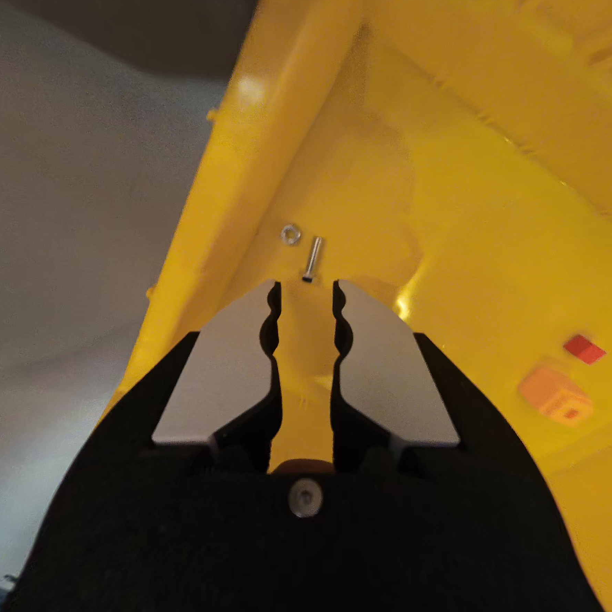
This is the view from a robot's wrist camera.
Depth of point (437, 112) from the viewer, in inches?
The camera is 4.6 in from point (437, 112).
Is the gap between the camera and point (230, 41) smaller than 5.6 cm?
No.
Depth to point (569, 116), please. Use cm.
Around 8.5 cm.
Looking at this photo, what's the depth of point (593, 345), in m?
0.145 m or so.
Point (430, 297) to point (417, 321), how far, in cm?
Straight line: 1.6 cm.
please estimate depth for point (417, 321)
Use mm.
It's about 162 mm away.
